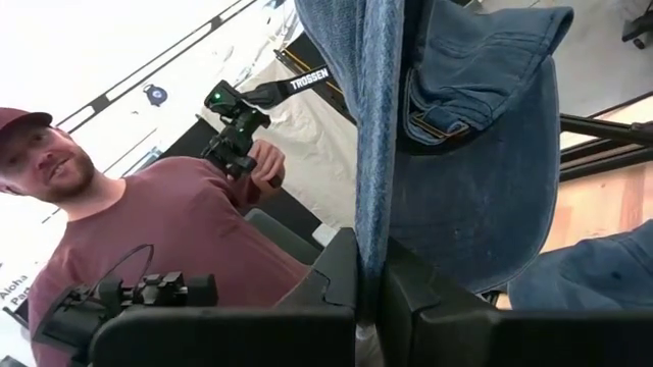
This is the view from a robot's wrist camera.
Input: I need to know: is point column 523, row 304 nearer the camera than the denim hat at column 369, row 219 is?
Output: No.
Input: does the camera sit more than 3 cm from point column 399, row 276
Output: Yes.
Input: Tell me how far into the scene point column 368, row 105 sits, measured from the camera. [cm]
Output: 7.9 cm.
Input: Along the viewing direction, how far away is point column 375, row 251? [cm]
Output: 8.4 cm.
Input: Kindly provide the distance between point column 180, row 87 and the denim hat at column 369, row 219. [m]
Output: 3.046 m.
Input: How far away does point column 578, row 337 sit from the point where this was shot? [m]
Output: 0.034 m.
